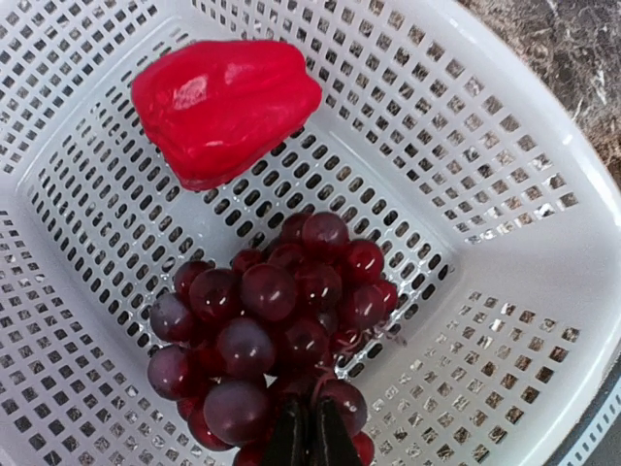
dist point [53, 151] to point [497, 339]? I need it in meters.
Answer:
The distance is about 0.302 meters.
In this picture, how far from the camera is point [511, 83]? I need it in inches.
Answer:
Depth: 3.7 inches.
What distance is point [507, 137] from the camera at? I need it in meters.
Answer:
0.110 meters.
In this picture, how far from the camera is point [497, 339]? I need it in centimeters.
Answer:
Roughly 13.8 centimeters from the viewpoint.
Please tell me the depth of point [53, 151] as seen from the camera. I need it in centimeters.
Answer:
Around 19.1 centimeters.
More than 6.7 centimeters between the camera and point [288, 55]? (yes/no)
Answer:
Yes
